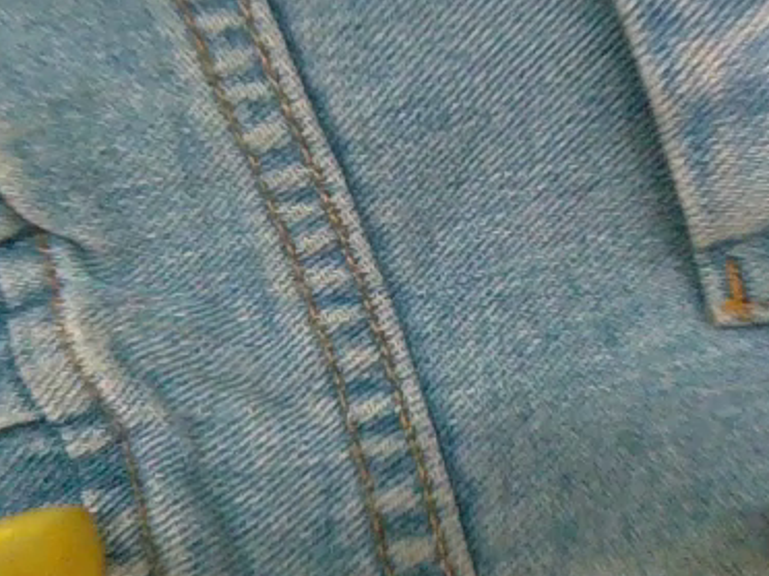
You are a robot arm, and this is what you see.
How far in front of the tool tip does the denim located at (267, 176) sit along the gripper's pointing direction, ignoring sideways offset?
0.8 inches.
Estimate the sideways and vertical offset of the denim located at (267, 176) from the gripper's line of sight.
0.8 inches to the left / 1.5 inches up.
